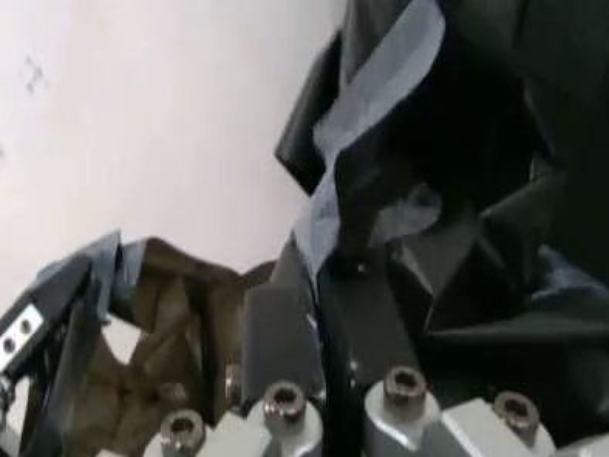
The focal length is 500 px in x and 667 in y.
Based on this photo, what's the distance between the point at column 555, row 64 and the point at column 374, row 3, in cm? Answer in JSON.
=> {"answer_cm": 10.4}
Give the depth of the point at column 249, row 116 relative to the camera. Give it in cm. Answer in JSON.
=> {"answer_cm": 40.3}
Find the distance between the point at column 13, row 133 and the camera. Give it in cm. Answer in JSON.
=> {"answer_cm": 47.9}
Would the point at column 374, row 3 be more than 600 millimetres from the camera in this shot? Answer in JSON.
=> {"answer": false}
